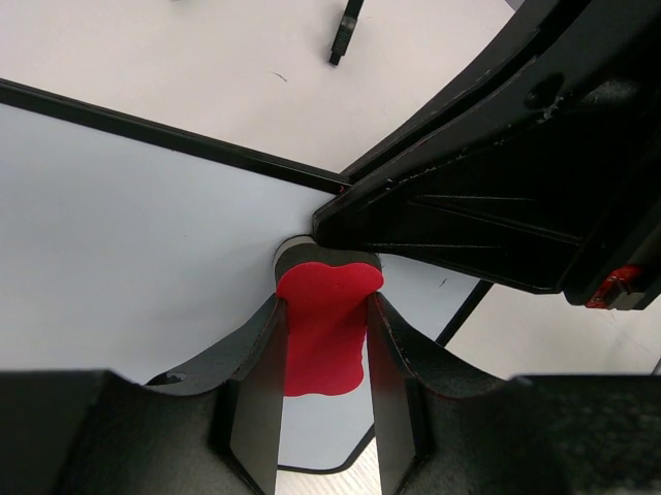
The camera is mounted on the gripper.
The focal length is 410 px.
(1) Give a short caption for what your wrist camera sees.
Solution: Gripper around a red-faced object on a white panel
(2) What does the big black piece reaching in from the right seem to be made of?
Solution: It seems to be made of hard black plastic.
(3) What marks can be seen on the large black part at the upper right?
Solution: Pale scuffs and scratches
(4) What is the depth value of the point seen at column 322, row 325? Answer in a sentence.
Solution: The point seen at column 322, row 325 has a depth from the camera of 14 centimeters.
(5) Does point column 346, row 179 fall at a range of less than 9 centimeters from the camera?
Solution: no
(6) Please report the distance between the lens and point column 481, row 199. Answer in a sentence.
Solution: Looking through the camera, point column 481, row 199 is about 12 centimeters away.
